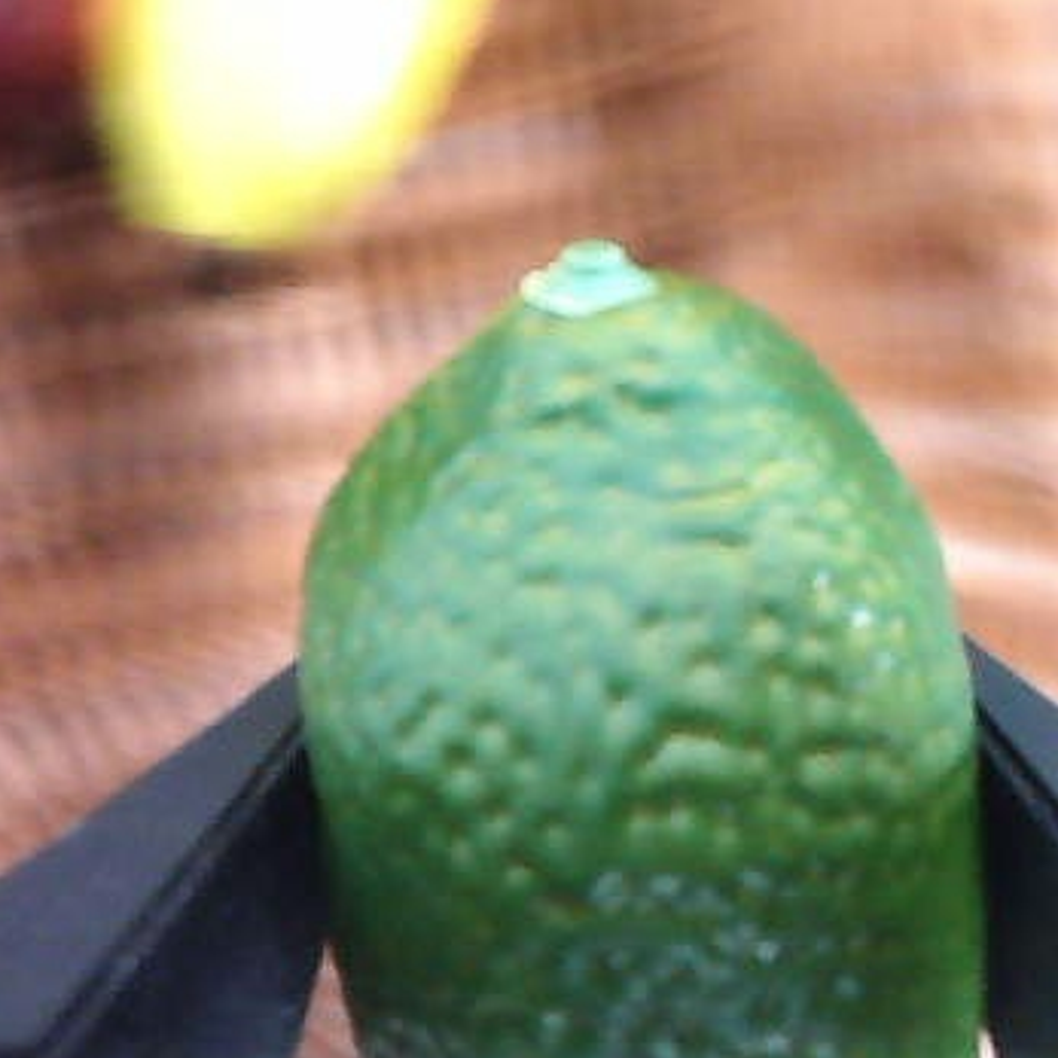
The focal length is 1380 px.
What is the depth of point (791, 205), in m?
0.189
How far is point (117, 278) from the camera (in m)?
0.188
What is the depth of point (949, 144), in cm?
15.9
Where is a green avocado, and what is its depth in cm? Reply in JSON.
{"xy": [638, 702], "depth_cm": 8.6}
